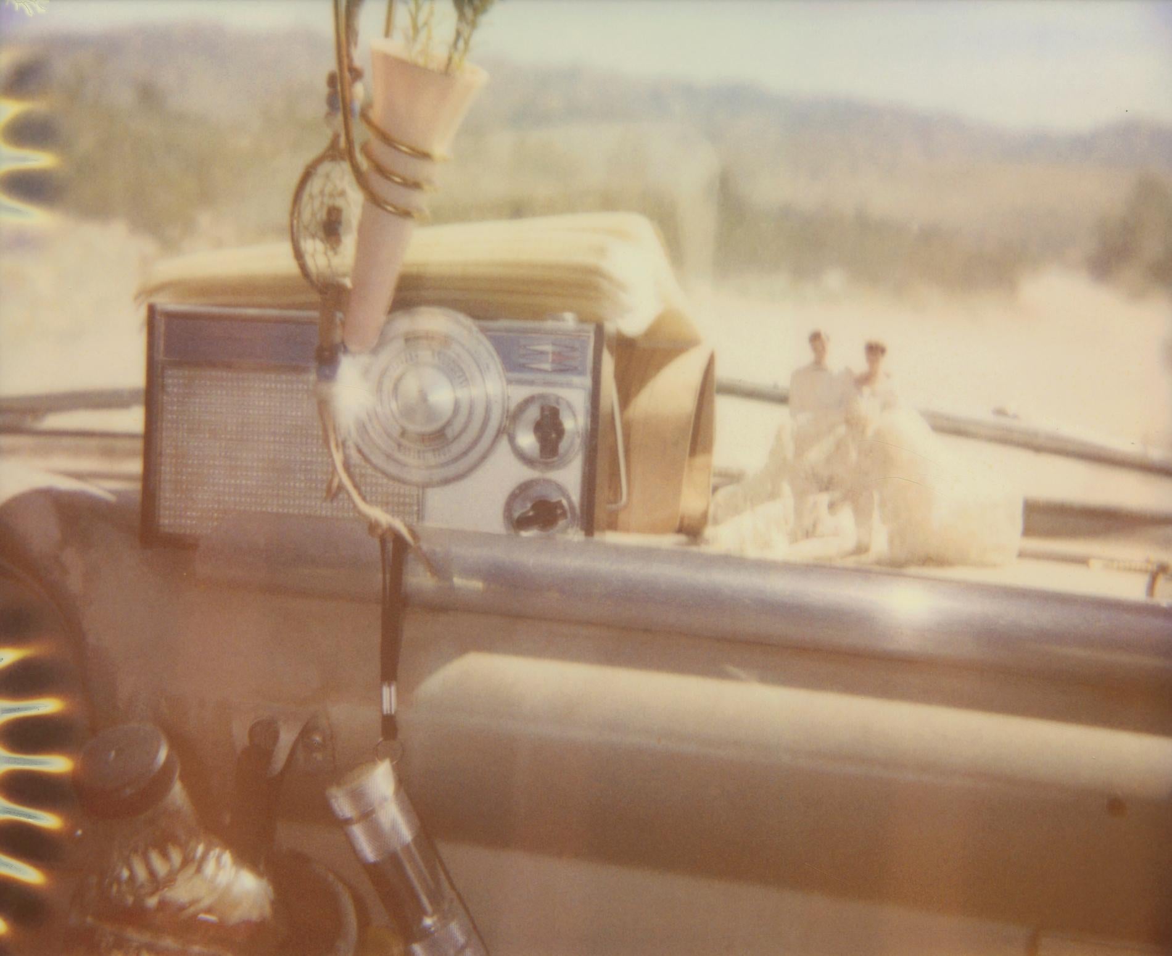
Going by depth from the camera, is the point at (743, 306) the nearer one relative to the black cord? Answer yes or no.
No
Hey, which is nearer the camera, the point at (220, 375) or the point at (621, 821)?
point at (621, 821)
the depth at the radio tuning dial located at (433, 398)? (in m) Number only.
0.576
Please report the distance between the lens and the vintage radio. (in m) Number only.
0.585
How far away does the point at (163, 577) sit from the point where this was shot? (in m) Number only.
0.588
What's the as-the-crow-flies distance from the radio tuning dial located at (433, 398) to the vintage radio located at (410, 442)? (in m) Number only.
0.027
